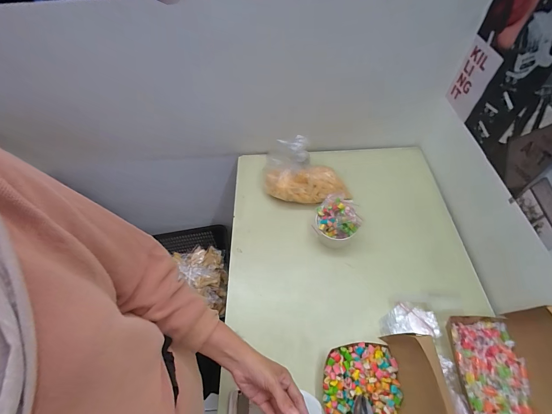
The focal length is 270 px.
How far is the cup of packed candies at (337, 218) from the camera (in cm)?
70.3
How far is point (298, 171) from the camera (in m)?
0.742
